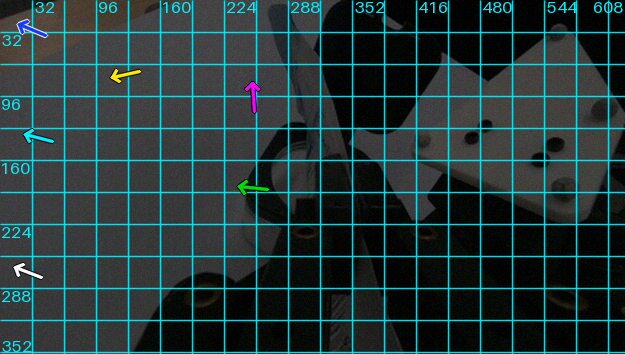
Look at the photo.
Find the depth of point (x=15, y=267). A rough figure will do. roughly 215 mm
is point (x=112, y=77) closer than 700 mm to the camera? yes
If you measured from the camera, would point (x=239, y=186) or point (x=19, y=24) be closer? point (x=239, y=186)
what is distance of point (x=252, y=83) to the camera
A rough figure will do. roughly 345 mm
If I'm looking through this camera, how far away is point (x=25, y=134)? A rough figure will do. roughly 261 mm
